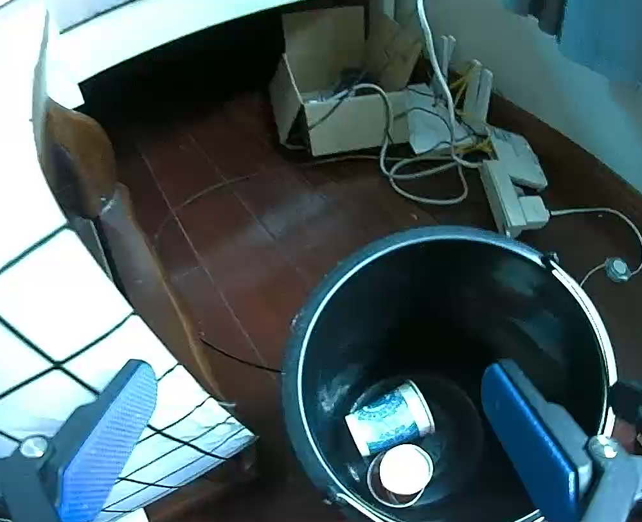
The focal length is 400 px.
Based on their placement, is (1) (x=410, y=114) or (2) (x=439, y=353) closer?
(2) (x=439, y=353)

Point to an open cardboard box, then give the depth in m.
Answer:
(334, 103), 0.659 m

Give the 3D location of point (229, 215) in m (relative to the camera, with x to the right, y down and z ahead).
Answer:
(-0.159, -0.078, 0.667)

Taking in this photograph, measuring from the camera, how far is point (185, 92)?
0.967 metres

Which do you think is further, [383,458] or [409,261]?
[383,458]

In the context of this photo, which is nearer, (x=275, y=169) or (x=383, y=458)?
(x=383, y=458)

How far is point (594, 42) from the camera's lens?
35.2 centimetres

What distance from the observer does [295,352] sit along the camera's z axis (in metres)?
0.251

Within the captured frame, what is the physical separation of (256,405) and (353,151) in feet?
1.656

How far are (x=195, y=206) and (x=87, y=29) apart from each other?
1.228ft

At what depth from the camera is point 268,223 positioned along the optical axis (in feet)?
2.133

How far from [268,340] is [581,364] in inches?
15.19

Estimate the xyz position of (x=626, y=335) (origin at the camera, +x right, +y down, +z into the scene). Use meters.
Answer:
(0.476, 0.120, 0.470)

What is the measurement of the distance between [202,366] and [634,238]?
2.472 ft

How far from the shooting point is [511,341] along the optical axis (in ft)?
1.129

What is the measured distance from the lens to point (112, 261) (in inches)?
19.90

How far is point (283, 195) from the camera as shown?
68.6 cm

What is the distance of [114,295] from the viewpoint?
3.84 inches
